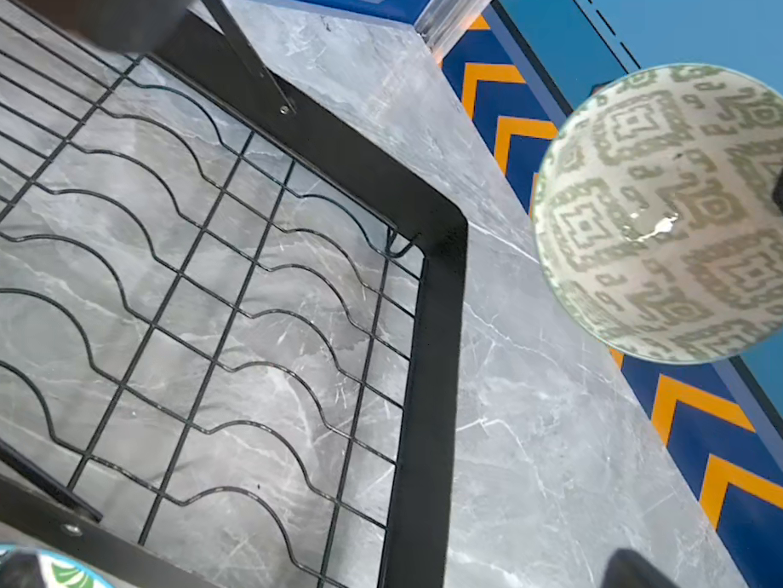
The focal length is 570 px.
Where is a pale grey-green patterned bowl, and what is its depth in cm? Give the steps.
Position in the image: (680, 269)
Endpoints: (669, 362), (682, 64)
Apparent size = sqrt((682 - 669)^2 + (362 - 64)^2) = 298 px
Actual size ≈ 13.8 cm
Depth = focal length * actual size / apparent size = 570 * 13.8 / 298 = 26.4 cm
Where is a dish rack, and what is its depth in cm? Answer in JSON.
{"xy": [55, 269], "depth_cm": 30.6}
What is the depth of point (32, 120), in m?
0.341
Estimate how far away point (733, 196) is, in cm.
26.7
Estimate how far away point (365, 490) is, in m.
0.346
